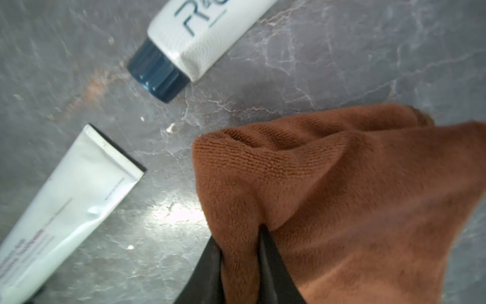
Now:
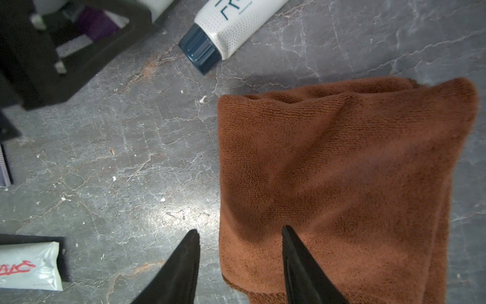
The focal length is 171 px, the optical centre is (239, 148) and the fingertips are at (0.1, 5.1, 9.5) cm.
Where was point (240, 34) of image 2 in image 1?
[212, 51]
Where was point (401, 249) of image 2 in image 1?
[404, 299]
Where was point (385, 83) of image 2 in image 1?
[388, 115]
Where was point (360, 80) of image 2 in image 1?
[359, 110]
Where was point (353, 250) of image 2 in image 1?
[354, 302]
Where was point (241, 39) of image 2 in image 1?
[215, 56]
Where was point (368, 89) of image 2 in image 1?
[369, 123]
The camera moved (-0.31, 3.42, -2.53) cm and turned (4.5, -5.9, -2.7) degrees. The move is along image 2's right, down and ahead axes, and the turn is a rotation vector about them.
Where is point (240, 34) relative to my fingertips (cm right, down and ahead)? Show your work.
Same point in image 1: (212, 51)
Lens distortion: small, but non-square pixels can throw off triangulation
Depth by eye ≈ 12.1 cm
Right of the camera ≈ 0.1 cm
Down from the camera ≈ -7.5 cm
Offset = (right, down, depth) − fingertips = (0.1, -7.5, 12.1) − (0.1, 5.1, 9.5) = (0.0, -12.6, 2.6) cm
Between the fingers? no
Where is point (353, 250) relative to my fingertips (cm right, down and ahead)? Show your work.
Same point in image 1: (354, 302)
Lens distortion: small
Corrected for the turn = (354, 302) rotated by (-4.5, 5.9, 2.7) degrees = (384, 350)
Shift in y = 350 − 250 = 100 px
Pixels from centre = 350 − 148 = 202 px
Depth = (focal length × move down − pixels from centre × move ahead) / shift = (171 × 3.42 − 202 × (-2.53)) / 100 = (584.82 − (-511.06)) / 100 = 1095.88 / 100 = 11.0 cm
Right of the camera ≈ 7.4 cm
Down from the camera ≈ 6.1 cm
Offset = (right, down, depth) − fingertips = (7.4, 6.1, 11.0) − (0.1, 5.1, 9.5) = (7.3, 1.0, 1.5) cm
Between the fingers? no
